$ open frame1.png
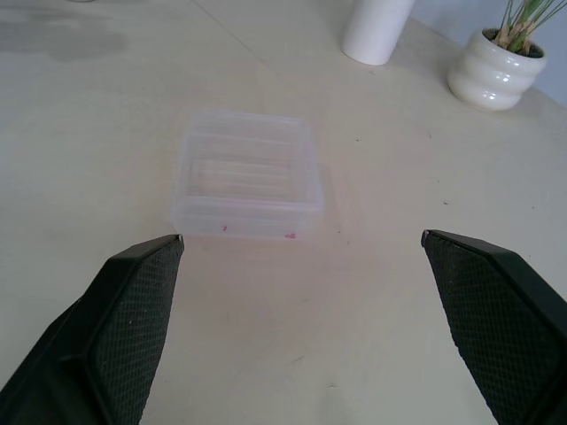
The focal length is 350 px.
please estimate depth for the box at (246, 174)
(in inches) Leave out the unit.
11.6
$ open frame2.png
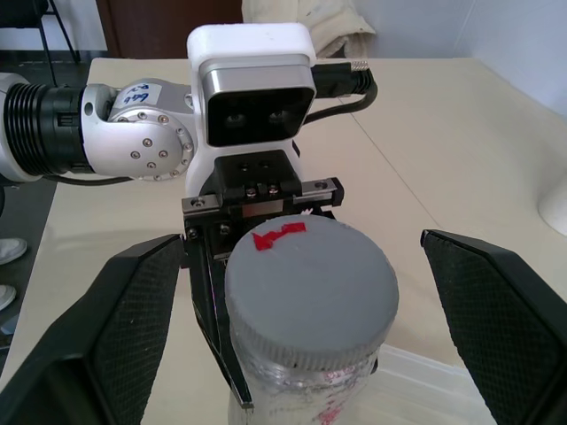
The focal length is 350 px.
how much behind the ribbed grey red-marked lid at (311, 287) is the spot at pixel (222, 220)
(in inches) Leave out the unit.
2.6
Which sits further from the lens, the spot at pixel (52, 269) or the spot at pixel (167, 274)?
spot at pixel (52, 269)
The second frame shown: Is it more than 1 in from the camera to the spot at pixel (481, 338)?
Yes.
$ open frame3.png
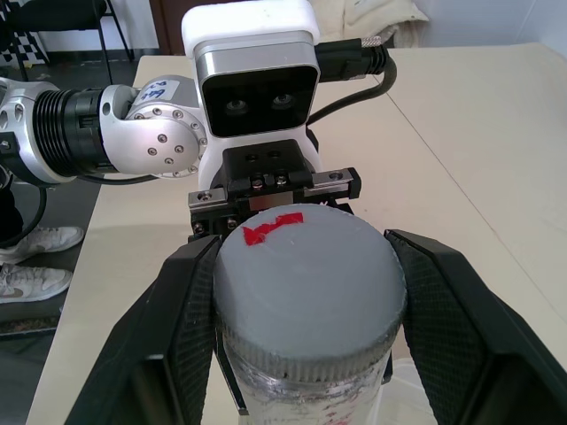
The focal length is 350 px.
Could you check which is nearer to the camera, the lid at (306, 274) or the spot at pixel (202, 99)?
lid at (306, 274)
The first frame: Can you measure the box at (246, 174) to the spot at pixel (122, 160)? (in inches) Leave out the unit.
3.9
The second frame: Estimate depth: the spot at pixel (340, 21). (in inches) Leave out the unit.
41.5
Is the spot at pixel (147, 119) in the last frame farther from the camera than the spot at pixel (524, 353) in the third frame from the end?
Yes.
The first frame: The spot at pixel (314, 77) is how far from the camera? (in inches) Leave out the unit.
16.9
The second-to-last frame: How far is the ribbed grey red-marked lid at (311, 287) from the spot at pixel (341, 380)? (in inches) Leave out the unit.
0.9
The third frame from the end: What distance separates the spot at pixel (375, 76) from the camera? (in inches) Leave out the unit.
18.0
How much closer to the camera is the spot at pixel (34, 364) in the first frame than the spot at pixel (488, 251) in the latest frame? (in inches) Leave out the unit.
10.6
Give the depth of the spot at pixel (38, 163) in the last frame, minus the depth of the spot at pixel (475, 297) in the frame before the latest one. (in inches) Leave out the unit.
5.3
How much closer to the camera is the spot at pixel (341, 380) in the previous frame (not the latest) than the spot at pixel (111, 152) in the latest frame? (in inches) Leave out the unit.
5.0
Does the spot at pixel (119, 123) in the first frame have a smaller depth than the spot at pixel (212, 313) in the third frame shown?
No.
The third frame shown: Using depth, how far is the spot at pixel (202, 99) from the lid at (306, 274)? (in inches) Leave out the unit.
3.0
